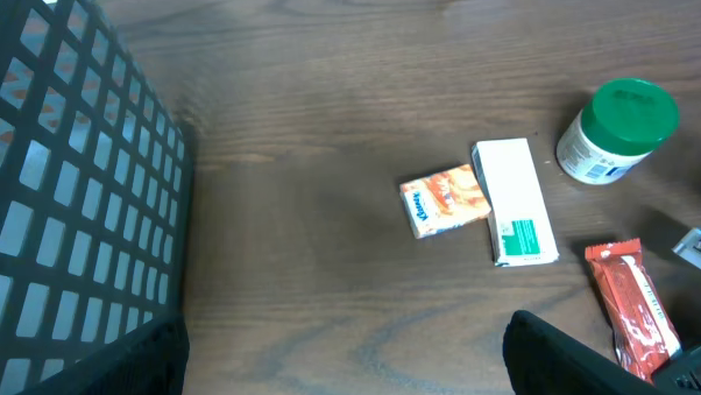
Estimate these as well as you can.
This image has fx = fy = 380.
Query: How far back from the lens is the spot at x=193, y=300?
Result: 37.9 centimetres
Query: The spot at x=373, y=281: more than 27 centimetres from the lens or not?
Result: yes
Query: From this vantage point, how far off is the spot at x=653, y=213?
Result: 36.3 centimetres
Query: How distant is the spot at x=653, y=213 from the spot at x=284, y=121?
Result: 39.5 centimetres
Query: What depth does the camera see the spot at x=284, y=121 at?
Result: 45.2 centimetres
